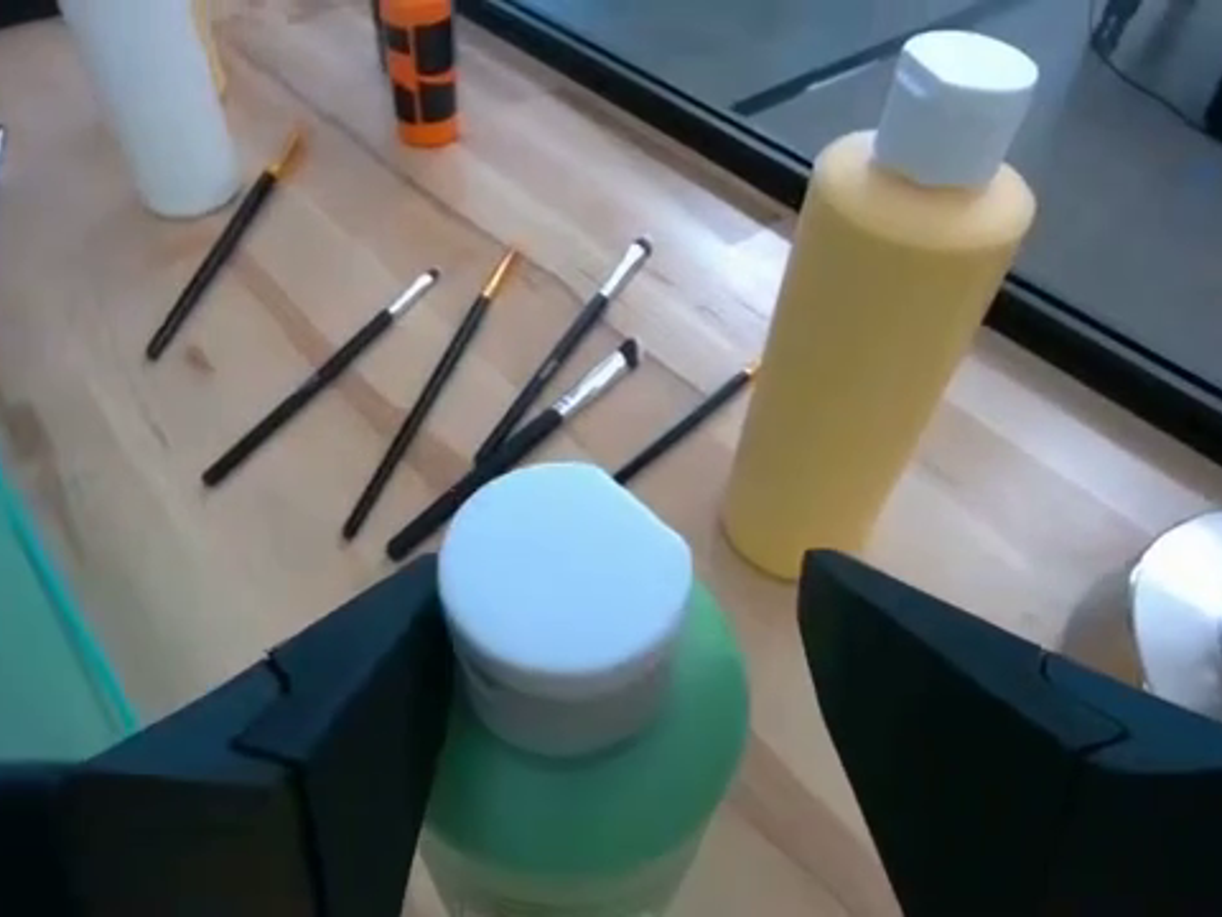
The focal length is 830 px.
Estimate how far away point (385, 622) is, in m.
0.082
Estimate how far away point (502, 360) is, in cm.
34.0
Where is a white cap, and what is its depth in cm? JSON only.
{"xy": [966, 77], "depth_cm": 16.1}
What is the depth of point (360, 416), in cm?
31.9
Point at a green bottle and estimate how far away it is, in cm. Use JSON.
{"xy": [599, 727], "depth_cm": 8.7}
